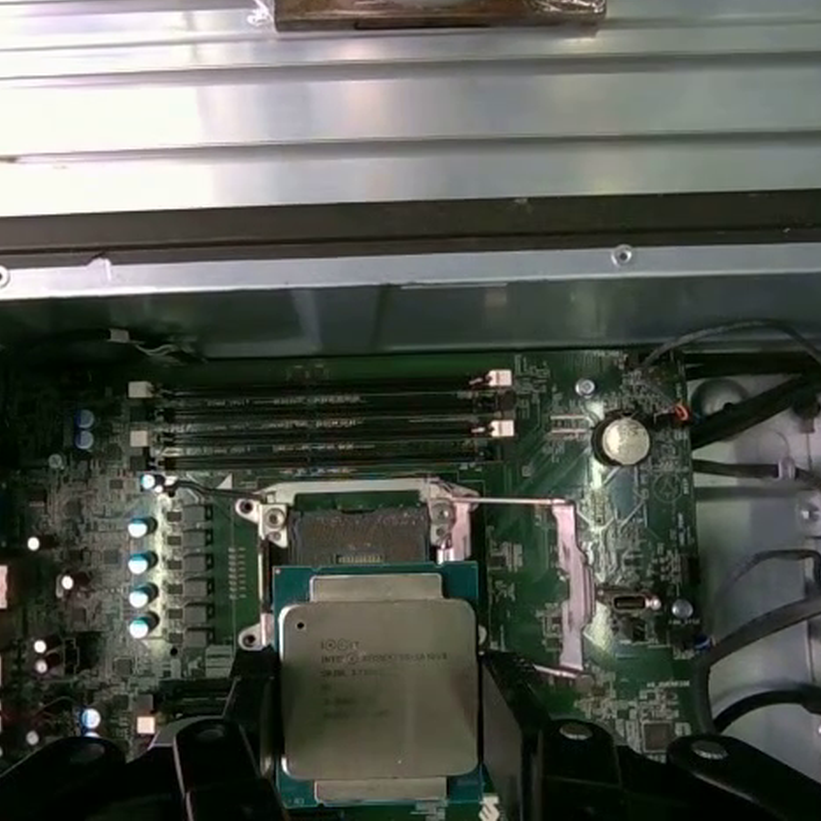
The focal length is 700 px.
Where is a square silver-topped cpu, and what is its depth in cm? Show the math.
Pixel: (378, 675)
Endpoints: (377, 601), (382, 777)
Span in pixels = √((382 − 377)² + (777 − 601)²) = 176 px
True span ≈ 3.7 cm
Depth = focal length × true span / span in pixels = 700 × 3.7 / 176 = 14.7 cm
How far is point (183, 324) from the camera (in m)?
0.245
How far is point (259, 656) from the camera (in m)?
0.150
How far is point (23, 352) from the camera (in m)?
0.267
